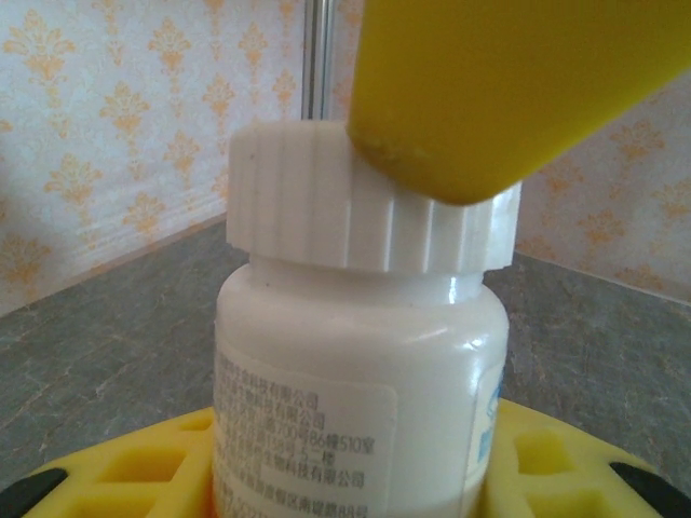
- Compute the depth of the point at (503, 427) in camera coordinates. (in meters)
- ~0.070 m
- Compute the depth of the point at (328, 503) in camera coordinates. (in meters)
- ~0.051 m
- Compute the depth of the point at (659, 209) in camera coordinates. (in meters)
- ~0.555 m
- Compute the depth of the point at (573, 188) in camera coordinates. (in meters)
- ~0.596 m
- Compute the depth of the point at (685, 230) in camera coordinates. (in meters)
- ~0.550 m
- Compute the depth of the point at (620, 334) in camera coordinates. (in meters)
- ~0.440 m
